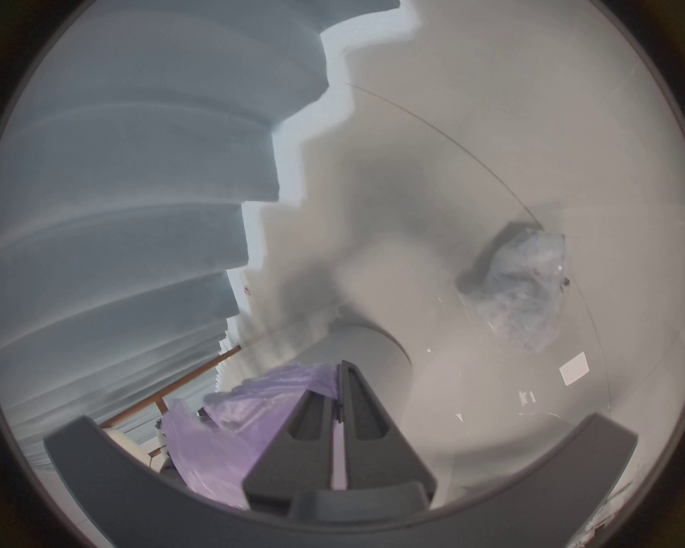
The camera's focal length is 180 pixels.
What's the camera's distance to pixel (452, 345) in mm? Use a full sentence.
The depth at pixel (452, 345) is 230mm.

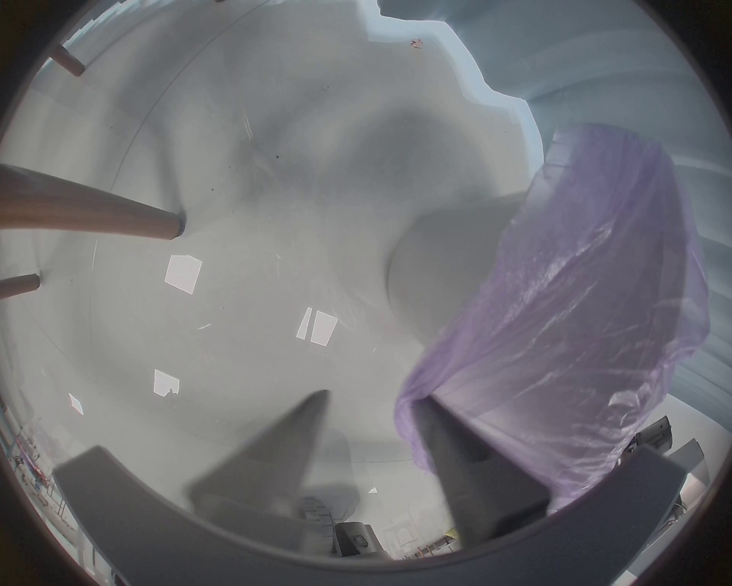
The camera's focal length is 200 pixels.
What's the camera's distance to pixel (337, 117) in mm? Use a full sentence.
The depth at pixel (337, 117) is 184mm.

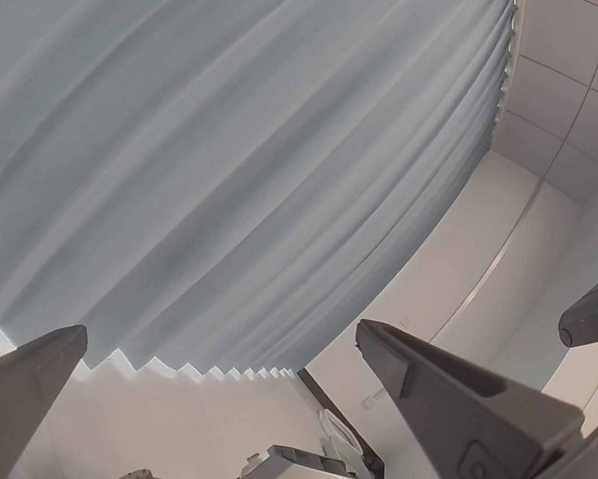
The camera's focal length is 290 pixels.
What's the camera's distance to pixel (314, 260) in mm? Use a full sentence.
The depth at pixel (314, 260) is 1185mm.

